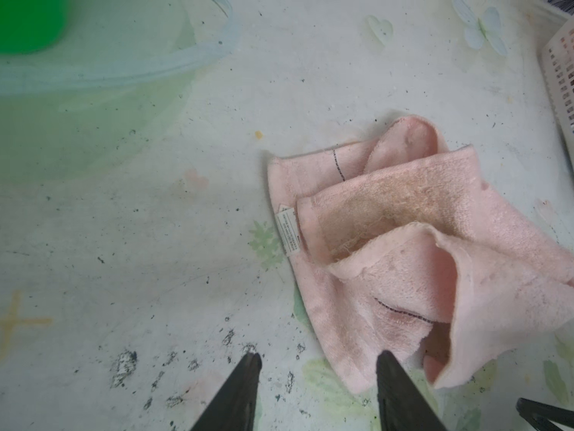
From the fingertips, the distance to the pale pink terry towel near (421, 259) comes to 12 centimetres.
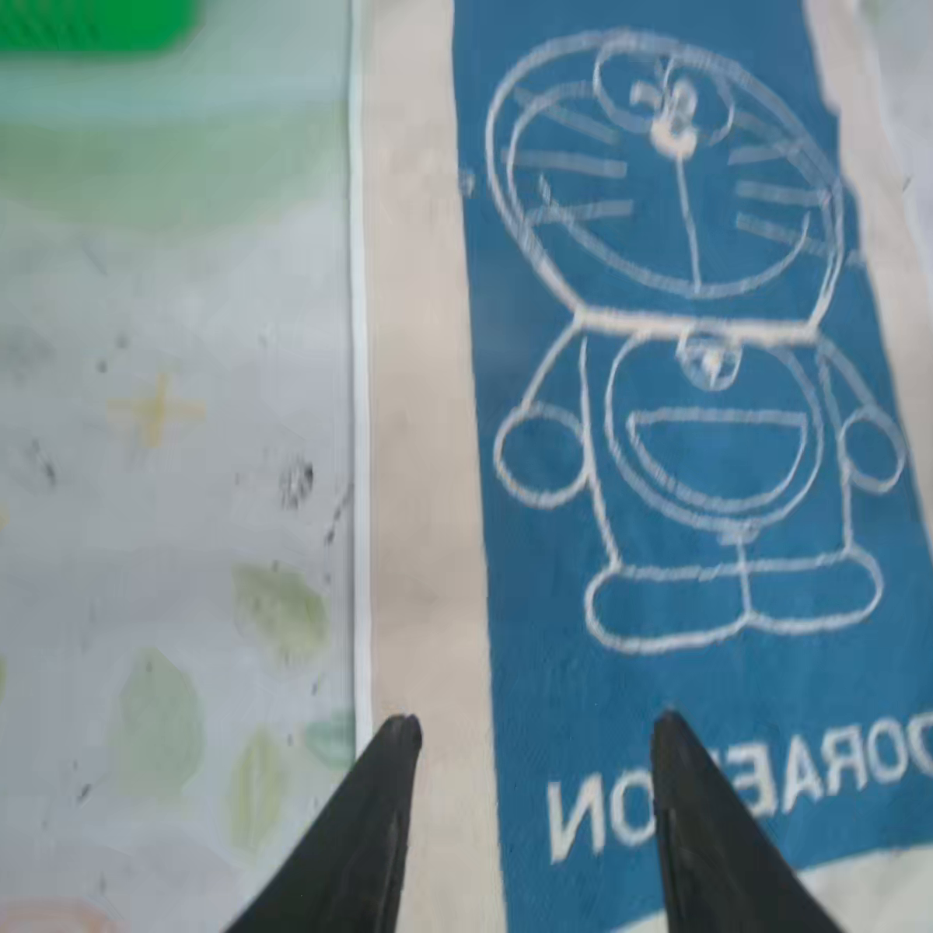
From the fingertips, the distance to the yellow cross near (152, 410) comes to 20 centimetres.
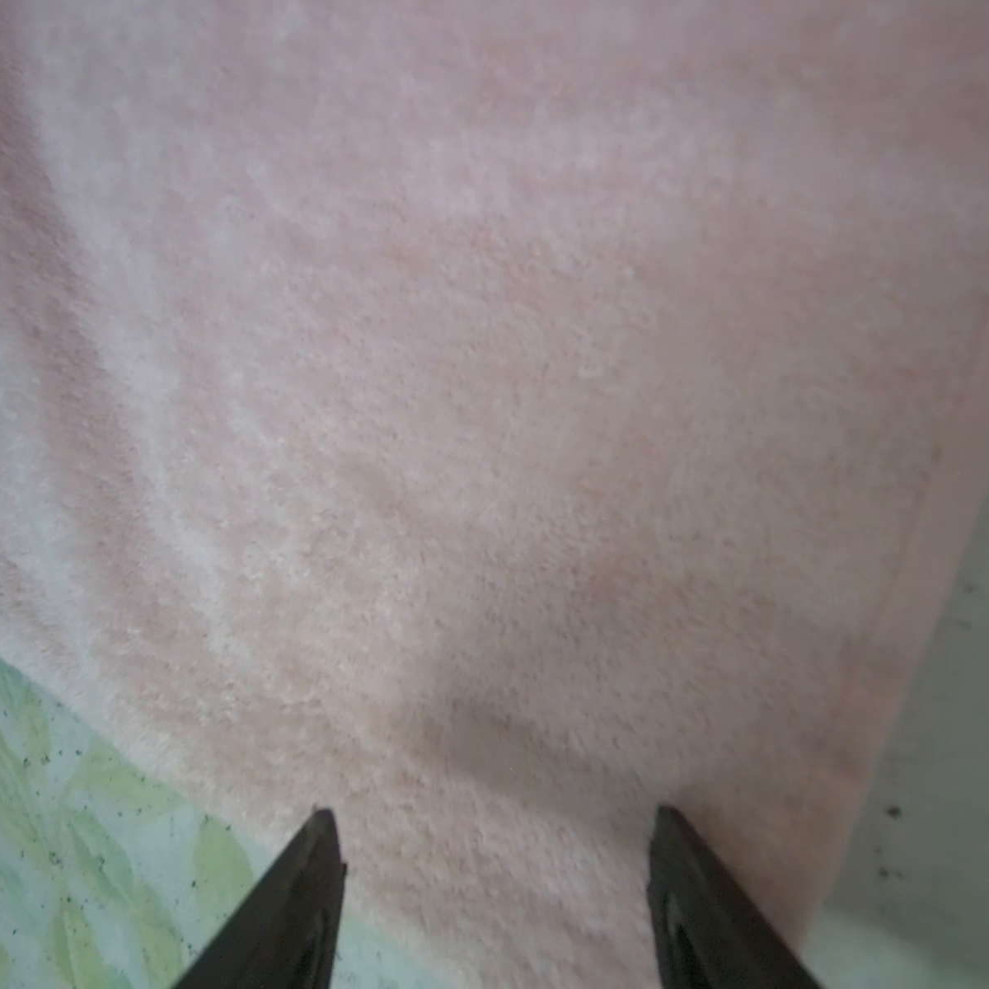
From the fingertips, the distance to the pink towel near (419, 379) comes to 8 centimetres.
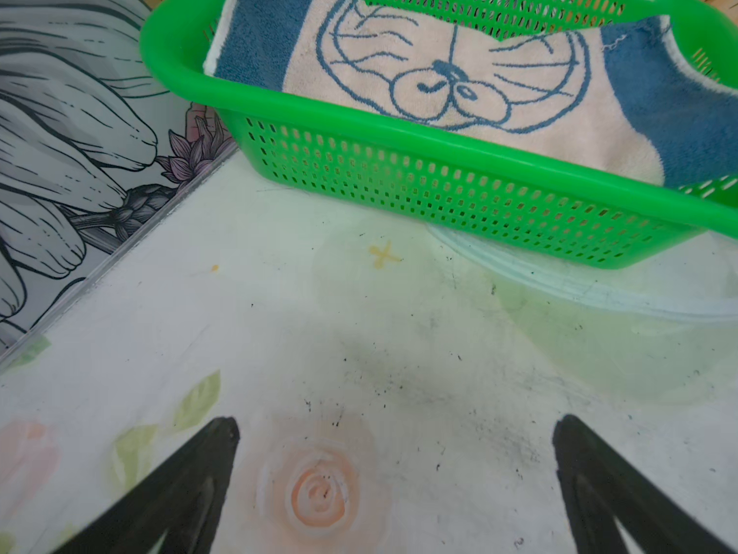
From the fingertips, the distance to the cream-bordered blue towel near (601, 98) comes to 27 centimetres.
